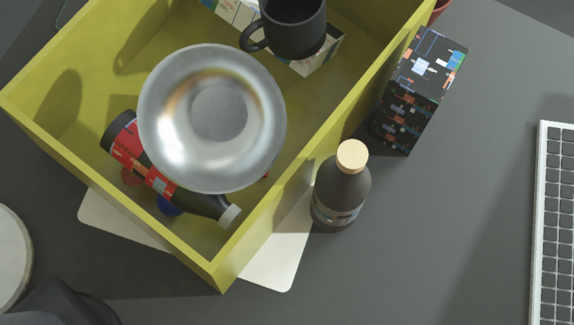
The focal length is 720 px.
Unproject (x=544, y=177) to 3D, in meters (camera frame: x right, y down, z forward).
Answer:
(0.326, 0.018, 0.909)

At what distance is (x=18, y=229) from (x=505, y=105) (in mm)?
642

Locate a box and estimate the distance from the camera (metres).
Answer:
(416, 89), 0.757 metres

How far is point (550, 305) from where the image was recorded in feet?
2.821

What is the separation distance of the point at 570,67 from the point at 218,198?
514 mm

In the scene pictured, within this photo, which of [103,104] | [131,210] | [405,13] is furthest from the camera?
[103,104]

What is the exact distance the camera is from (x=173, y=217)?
0.895 meters

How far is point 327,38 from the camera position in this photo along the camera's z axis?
36.05 inches

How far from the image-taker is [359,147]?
0.686 m

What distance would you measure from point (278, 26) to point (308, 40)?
4.7cm

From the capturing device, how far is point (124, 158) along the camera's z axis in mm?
817

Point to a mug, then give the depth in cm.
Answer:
(288,35), 81.6 cm

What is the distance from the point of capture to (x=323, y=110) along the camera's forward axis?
940mm

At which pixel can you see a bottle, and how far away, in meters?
[340, 187], 0.737 meters

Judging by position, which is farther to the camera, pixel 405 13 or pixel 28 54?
pixel 28 54

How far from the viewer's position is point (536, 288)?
868 mm

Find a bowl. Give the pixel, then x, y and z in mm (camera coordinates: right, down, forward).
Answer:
(211, 118), at (-85, -49, 811)

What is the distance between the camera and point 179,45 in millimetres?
964

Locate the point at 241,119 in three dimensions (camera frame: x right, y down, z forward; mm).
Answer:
(-51, -48, 808)

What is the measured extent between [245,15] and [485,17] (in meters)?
0.338

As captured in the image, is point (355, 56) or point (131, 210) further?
point (355, 56)
